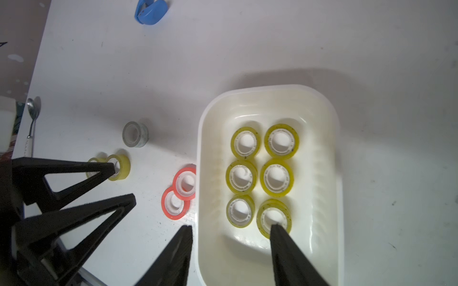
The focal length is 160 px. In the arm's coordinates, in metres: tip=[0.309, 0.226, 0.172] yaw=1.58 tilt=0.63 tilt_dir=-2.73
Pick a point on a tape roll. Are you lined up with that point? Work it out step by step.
Tape roll: at (272, 205)
Where the gripper would land, going straight down: (257, 188)
Offset right in the picture ~ 0.023 m
Offset up in the picture ~ -0.017 m
Picture right, in the arm's axes = (cos(yaw), sin(yaw)) = (cos(1.58), sin(1.58)) = (-0.009, 1.000)
Picture up, in the arm's axes = (-sin(yaw), cos(yaw)) = (-1.000, -0.009)
Move = offset right * picture right + offset up * picture up = 0.023 * (-0.009, 1.000) + (-0.017) * (-1.000, -0.009) = (0.017, 0.023) m
Goal = tip + move = (0.309, 0.226) + (0.017, 0.023) = (0.326, 0.249) m
Length of the move = sqrt(0.017**2 + 0.023**2) = 0.029 m
Lined up (within 0.02 m)? 0.029 >= 0.02, so no
